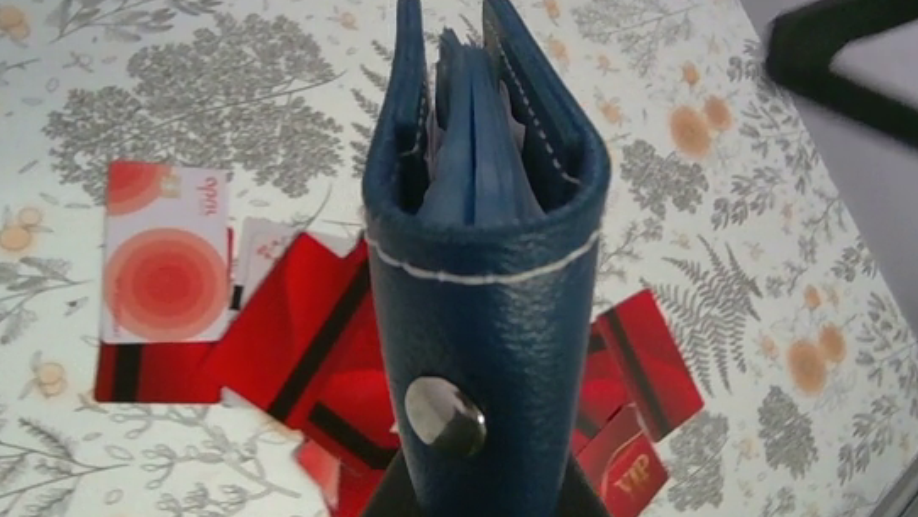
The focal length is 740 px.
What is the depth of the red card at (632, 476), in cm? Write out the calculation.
True span ≈ 5.1 cm
Edge pixels: (603, 431), (649, 502)
Apparent span = √((649 − 603)² + (502 − 431)²) = 85 px
Depth = focal length × true span / apparent span = 740 × 5.1 / 85 = 44.4 cm
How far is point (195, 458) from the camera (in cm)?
32.3
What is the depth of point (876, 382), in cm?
58.3
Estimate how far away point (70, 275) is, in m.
0.320
